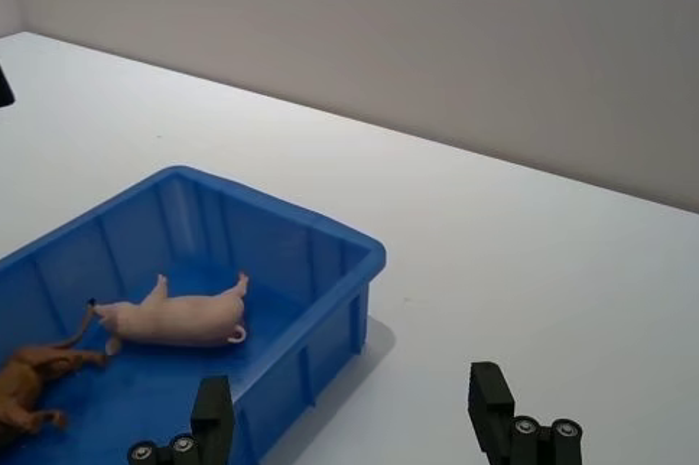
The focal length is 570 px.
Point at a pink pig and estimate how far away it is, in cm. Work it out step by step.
Position in the image: (189, 319)
Endpoints: (102, 318), (243, 306)
Apparent size = √((243 - 102)² + (318 - 306)²) = 142 px
Real size ≈ 8.6 cm
Distance from the camera = focal length · real size / apparent size = 570 · 8.6 / 142 = 34.5 cm
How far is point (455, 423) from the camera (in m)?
0.31
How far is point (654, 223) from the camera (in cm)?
44.2
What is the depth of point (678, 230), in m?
0.43
